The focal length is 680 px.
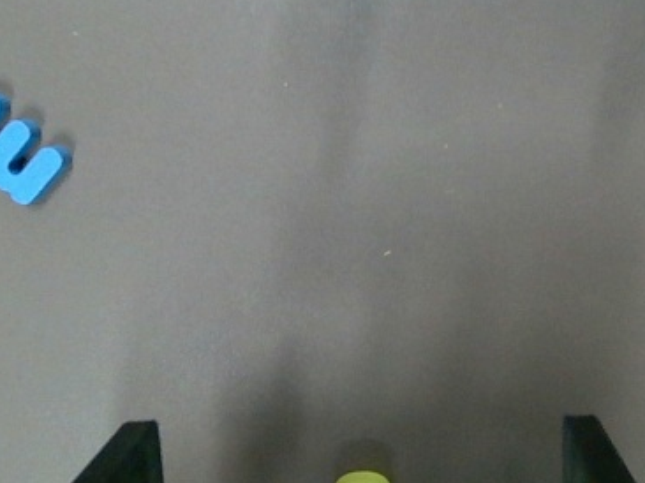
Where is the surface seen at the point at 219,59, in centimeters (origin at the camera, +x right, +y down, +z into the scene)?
(-3.6, -6.4, 24.1)

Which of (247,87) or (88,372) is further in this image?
(88,372)

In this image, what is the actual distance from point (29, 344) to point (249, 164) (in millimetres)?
109

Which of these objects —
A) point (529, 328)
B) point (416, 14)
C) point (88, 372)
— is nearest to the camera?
point (416, 14)

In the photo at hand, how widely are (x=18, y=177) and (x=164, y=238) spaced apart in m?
0.05

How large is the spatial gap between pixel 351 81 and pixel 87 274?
12.1cm

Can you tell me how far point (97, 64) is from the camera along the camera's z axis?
24.6 cm

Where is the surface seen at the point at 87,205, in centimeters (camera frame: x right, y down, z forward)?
(-8.4, -1.4, 25.9)

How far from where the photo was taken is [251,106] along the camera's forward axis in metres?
0.24

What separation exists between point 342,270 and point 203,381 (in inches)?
2.71

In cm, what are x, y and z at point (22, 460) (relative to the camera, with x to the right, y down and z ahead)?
(-11.5, 8.4, 28.7)

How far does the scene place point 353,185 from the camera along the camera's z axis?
9.70 inches

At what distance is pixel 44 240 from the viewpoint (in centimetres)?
26.4

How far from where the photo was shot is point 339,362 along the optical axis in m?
0.26

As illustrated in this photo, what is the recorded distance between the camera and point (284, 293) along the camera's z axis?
0.850ft

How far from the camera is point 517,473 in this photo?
0.27 m

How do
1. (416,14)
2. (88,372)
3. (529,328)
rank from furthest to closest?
(88,372) → (529,328) → (416,14)

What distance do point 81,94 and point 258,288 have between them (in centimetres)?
9.3

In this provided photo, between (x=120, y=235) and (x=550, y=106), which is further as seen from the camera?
(x=120, y=235)

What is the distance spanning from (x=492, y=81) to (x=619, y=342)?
0.11 metres

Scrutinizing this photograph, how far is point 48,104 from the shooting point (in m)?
0.25

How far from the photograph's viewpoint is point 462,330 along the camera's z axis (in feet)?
0.84
